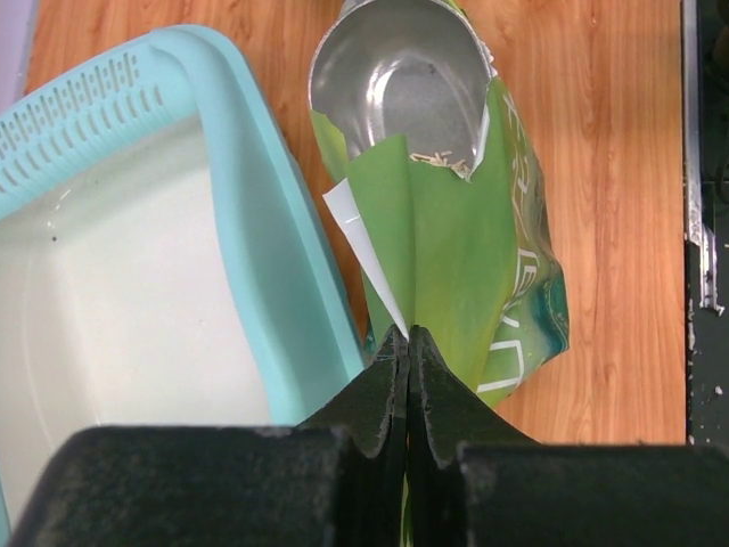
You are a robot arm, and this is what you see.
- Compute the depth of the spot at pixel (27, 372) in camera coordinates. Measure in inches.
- 19.5 inches
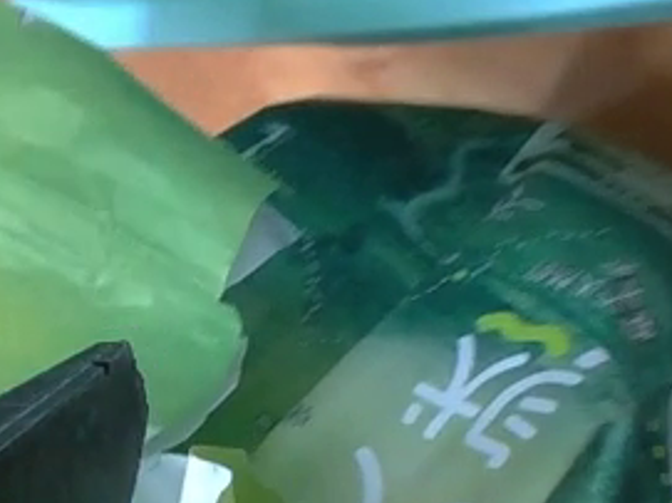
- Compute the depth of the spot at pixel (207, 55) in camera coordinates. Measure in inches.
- 18.6 inches
